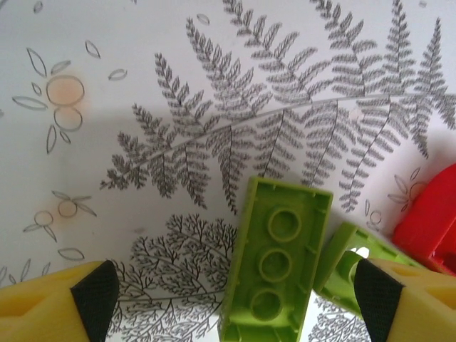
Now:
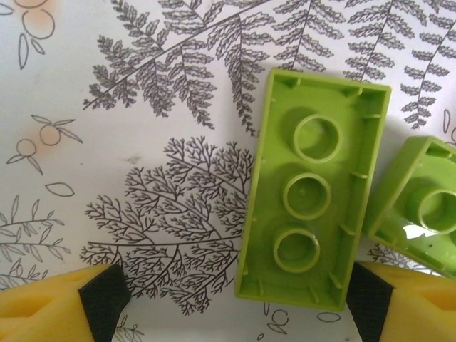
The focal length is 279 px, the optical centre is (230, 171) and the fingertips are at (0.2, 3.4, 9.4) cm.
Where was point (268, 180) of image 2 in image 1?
[249, 254]
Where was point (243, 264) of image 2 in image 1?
[227, 316]
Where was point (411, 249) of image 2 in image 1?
[344, 301]
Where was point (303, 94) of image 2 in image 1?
[276, 194]
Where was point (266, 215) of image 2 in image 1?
[246, 279]
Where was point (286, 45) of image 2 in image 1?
[263, 150]
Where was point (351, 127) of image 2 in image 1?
[306, 214]
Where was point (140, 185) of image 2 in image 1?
[143, 251]
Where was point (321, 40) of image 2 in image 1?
[288, 149]
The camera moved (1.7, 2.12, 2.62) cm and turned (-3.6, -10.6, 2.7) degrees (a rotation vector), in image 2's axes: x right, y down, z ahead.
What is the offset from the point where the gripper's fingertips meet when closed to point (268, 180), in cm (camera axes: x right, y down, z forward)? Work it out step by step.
In image 1: (249, 254)
Lens distortion: small
Corrected for the turn = (249, 254) rotated by (3.6, 10.6, -2.7) degrees = (305, 235)
Disparity in y = 235 - 180 = 55 px
Pixels from centre = 235 - 171 = 64 px
Depth = (focal length · move down - pixels from centre · move ahead) / disparity = (279 · 2.12 - 64 · 2.62) / 55 = (591.48 - 167.68) / 55 = 423.8 / 55 = 7.7 cm
Right of the camera = (x - centre x) · depth / focal length = (268 - 230) · 7.7 / 279 = 1.0 cm
Down from the camera = (y - centre y) · depth / focal length = (180 - 171) · 7.7 / 279 = 0.2 cm
Offset = (right, down, depth) - fingertips = (1.0, 0.2, 7.7) - (0.2, 3.4, 9.4) = (0.8, -3.2, -1.7) cm
Between the fingers? no
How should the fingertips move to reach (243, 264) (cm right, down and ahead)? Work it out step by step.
In image 1: (227, 316)
Lens distortion: small
Corrected for the turn = (227, 316) rotated by (3.6, 10.6, -2.7) degrees = (285, 295)
Disparity in x = 285 - 243 = 42 px
Pixels from centre = 285 - 230 = 55 px
Depth = (focal length · move right - pixels from centre · move ahead) / disparity = (279 · 1.7 - 55 · 2.62) / 42 = (474.3 - 144.1) / 42 = 330.2 / 42 = 7.9 cm
Right of the camera = (x - centre x) · depth / focal length = (243 - 230) · 7.9 / 279 = 0.4 cm
Down from the camera = (y - centre y) · depth / focal length = (264 - 171) · 7.9 / 279 = 2.6 cm
Offset = (right, down, depth) - fingertips = (0.4, 2.6, 7.9) - (0.2, 3.4, 9.4) = (0.2, -0.8, -1.5) cm
Between the fingers? maybe
